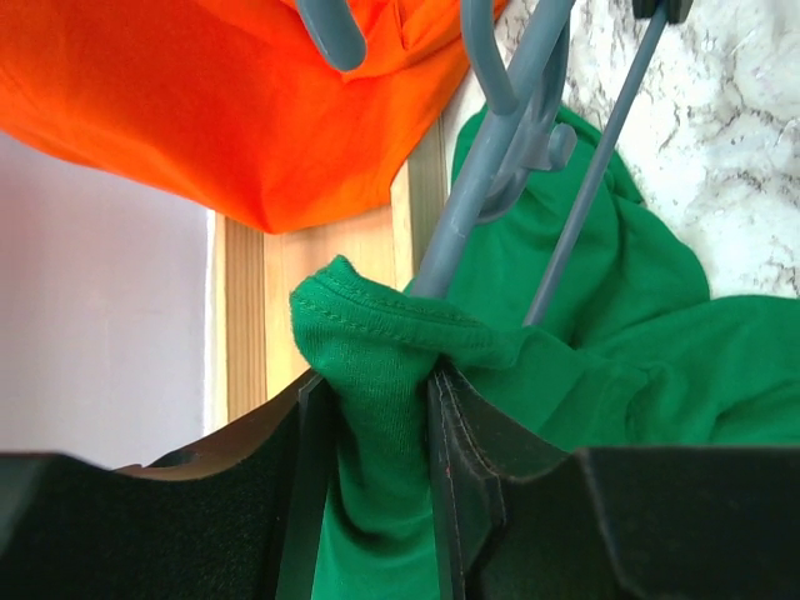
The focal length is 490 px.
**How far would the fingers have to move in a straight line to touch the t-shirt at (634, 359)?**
18.9 cm

